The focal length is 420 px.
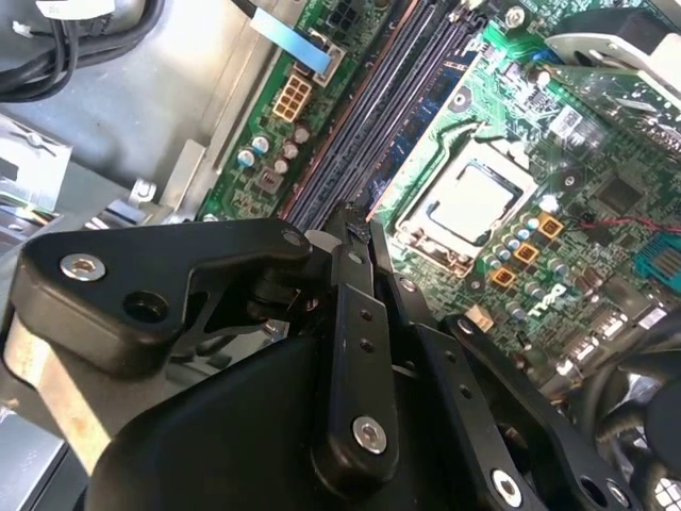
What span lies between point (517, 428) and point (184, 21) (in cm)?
21.0

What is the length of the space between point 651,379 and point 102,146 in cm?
29.6

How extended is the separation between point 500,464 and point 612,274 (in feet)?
0.740

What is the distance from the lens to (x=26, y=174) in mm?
165

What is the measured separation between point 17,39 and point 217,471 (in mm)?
231

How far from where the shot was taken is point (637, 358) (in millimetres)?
205

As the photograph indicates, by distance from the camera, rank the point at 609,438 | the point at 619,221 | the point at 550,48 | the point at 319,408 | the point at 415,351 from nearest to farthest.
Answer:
the point at 319,408, the point at 415,351, the point at 550,48, the point at 609,438, the point at 619,221

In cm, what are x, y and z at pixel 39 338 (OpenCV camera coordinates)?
(-4.8, 1.3, 6.6)

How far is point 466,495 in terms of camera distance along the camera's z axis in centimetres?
6.3

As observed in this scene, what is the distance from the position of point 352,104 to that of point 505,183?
89mm

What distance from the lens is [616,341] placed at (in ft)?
0.837

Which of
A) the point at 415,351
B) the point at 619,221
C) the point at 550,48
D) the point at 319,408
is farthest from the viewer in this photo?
the point at 619,221

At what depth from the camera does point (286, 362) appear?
0.260ft

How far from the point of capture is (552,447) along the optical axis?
0.275 feet

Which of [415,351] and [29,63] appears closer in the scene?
[415,351]

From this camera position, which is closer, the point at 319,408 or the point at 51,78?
the point at 319,408

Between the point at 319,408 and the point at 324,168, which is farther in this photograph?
the point at 324,168

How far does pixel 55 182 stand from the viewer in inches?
6.61

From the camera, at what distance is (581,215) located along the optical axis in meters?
0.222

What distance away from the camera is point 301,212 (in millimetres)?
216

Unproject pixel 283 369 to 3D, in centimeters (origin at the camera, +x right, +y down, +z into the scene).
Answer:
(-1.0, 2.1, 7.7)

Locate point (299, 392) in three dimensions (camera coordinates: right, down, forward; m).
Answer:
(-0.007, 0.024, 0.074)

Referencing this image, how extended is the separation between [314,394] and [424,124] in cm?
15.0
